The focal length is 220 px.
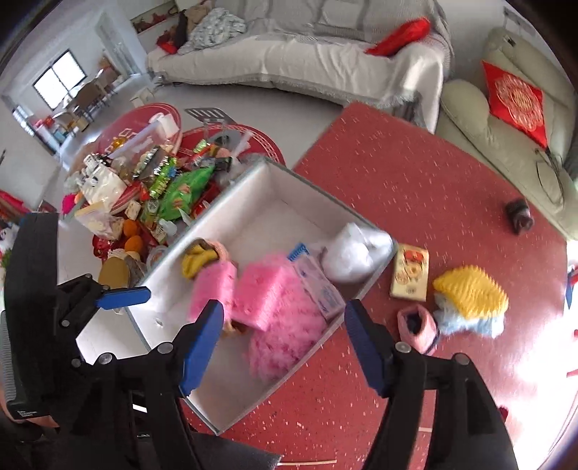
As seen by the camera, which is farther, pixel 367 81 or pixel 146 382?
pixel 367 81

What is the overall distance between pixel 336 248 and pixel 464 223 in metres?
0.29

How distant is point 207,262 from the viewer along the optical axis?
262 mm

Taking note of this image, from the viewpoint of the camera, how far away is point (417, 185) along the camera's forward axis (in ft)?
1.12

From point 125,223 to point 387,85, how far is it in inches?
46.62

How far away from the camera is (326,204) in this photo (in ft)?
0.86

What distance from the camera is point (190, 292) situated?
333 millimetres

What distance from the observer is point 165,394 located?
53mm

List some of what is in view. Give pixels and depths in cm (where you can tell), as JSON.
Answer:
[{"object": "flat printed box", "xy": [409, 273], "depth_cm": 26.9}, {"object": "white plush", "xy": [350, 257], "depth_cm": 21.3}, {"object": "tissue pack", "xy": [319, 286], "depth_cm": 24.8}, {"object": "pink sock", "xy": [417, 327], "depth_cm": 21.7}, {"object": "white sofa", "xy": [296, 51]}, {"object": "yellow cloth", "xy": [197, 260], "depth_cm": 25.5}]

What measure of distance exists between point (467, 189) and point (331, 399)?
1.469 feet

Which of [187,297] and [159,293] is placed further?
[187,297]

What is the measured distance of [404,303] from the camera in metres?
0.28

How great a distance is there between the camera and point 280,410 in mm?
248

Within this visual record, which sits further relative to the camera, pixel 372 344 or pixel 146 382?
pixel 372 344

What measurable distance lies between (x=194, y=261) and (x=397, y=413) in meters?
0.25

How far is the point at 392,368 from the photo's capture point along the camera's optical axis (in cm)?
6.8

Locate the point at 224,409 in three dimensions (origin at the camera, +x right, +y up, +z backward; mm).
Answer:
(-74, -202, -216)

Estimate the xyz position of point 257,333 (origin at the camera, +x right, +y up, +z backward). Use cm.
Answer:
(-2.9, -9.6, -23.1)
